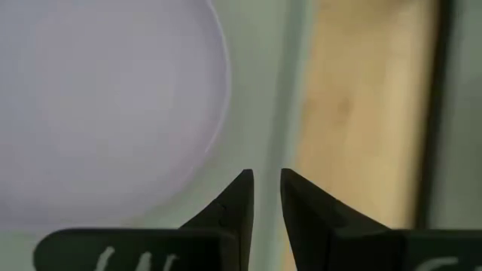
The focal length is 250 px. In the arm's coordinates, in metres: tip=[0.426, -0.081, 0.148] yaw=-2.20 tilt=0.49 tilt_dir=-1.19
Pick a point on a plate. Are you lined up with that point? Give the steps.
Plate: pixel (105, 105)
Spot straight below the gripper: (213, 163)
Offset right in the image ≈ -0.100 m
Offset up in the image ≈ 0.054 m
Image right, in the arm's axes = (cos(yaw), sin(yaw)) = (cos(-2.20), sin(-2.20)) = (-0.589, -0.808)
Image up, in the arm's axes = (-sin(yaw), cos(yaw)) = (0.808, -0.589)
Move = offset right × image right + offset up × image up = -0.100 × (-0.589, -0.808) + 0.054 × (0.808, -0.589) = (0.103, 0.049) m
New position = tip + move = (0.426, -0.081) + (0.103, 0.049) = (0.529, -0.032) m
Length of the move = √(0.103² + 0.049²) = 0.114 m
Lined up (within 0.02 m)? 0.114 ≥ 0.02, so no
